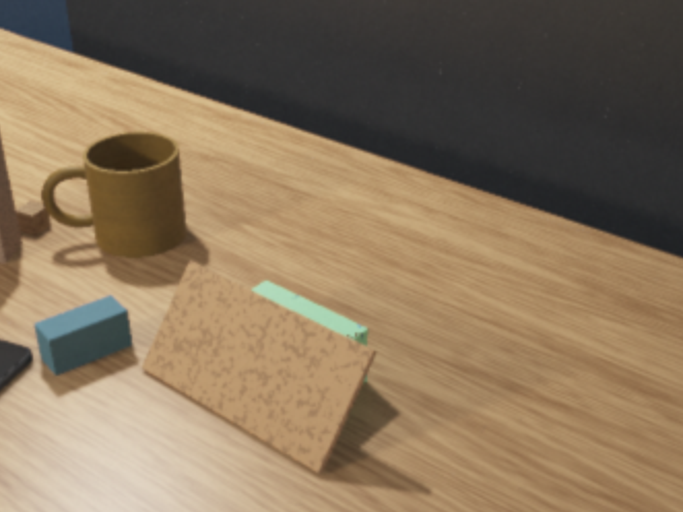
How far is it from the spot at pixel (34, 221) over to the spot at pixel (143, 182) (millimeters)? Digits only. 120
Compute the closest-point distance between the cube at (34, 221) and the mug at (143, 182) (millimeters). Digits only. 24
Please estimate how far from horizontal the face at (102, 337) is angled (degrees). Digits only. 90
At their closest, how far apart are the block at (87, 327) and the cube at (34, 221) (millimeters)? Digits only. 163
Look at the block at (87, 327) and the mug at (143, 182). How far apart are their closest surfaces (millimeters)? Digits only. 98
